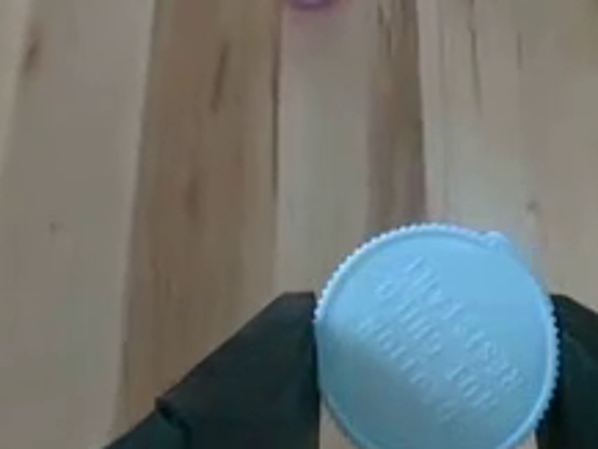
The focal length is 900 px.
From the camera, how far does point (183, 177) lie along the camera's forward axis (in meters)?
0.274

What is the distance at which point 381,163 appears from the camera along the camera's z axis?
0.870ft

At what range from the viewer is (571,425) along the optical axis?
8.8 cm

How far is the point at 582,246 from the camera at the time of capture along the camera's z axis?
0.245 metres

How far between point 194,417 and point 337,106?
209 millimetres

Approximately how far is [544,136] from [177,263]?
0.374 feet

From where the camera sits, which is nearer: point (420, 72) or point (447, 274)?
point (447, 274)

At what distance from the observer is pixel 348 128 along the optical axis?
0.271 meters

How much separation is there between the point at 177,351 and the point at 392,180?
78 millimetres

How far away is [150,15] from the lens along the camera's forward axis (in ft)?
0.981

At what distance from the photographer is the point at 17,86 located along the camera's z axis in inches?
11.68

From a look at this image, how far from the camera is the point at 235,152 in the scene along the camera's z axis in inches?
10.80

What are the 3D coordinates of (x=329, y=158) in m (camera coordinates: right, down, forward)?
(0.010, -0.020, 0.268)

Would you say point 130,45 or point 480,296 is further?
point 130,45

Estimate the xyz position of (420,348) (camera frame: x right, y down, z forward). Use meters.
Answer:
(0.013, 0.013, 0.092)

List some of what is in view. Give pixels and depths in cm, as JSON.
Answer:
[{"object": "teal bottle", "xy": [434, 351], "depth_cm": 9.2}]

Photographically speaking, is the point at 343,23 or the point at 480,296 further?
the point at 343,23

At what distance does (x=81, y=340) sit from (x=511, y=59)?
153mm
